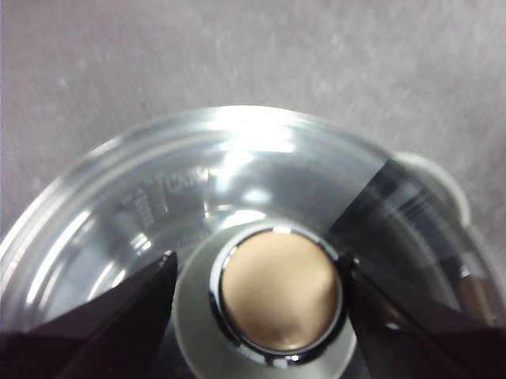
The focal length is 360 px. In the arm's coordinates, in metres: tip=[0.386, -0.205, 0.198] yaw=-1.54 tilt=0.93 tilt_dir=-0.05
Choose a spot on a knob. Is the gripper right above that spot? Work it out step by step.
Knob: pixel (278, 304)
Going straight down, the gripper lands at: (258, 262)
Offset right in the image ≈ 0.005 m
Offset up in the image ≈ -0.017 m
Image right, in the arm's axes = (cos(yaw), sin(yaw)) = (cos(-1.54), sin(-1.54)) = (0.031, -1.000)
Image up, in the arm's axes = (-sin(yaw), cos(yaw)) = (1.000, 0.031)
Move = offset right × image right + offset up × image up = 0.005 × (0.031, -1.000) + (-0.017) × (1.000, 0.031) = (-0.017, -0.006) m
Target = tip + move = (0.386, -0.205) + (-0.017, -0.006) = (0.369, -0.211) m
Distance to move = √((-0.017)² + (-0.006)²) = 0.018 m
Lined up (within 0.02 m)? 0.018 < 0.02, so yes
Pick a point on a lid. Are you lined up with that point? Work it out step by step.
Lid: pixel (198, 189)
Going straight down, the gripper lands at: (258, 262)
Offset right in the image ≈ -0.031 m
Offset up in the image ≈ 0.073 m
Image right, in the arm's axes = (cos(yaw), sin(yaw)) = (cos(-1.54), sin(-1.54)) = (0.031, -1.000)
Image up, in the arm's axes = (-sin(yaw), cos(yaw)) = (1.000, 0.031)
Move = offset right × image right + offset up × image up = -0.031 × (0.031, -1.000) + 0.073 × (1.000, 0.031) = (0.072, 0.033) m
Target = tip + move = (0.386, -0.205) + (0.072, 0.033) = (0.458, -0.172) m
Distance to move = √(0.072² + 0.033²) = 0.079 m
Lined up (within 0.02 m)? 0.079 ≥ 0.02, so no
